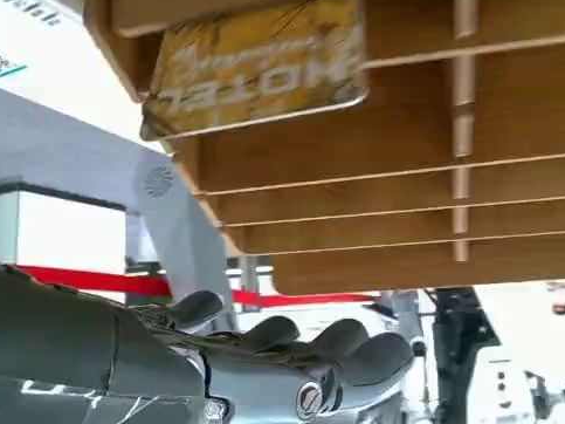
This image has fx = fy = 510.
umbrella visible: No.
the yellow card at (261, 65) distance from lens: 4.7in.
the spot at pixel (109, 13) depth from viewpoint: 5.6in.
